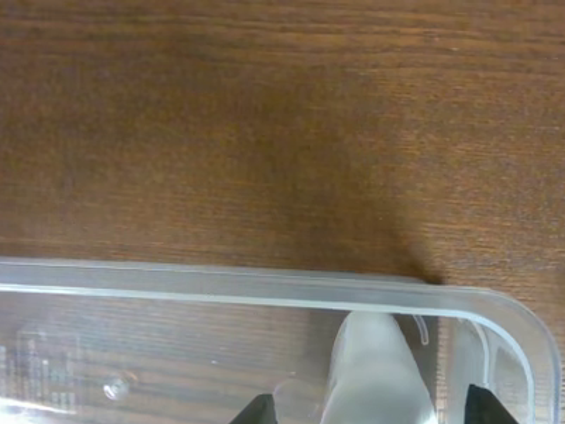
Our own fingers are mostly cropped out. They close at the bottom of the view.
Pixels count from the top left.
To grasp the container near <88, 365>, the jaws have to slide left.
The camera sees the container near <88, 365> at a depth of twenty-one centimetres.
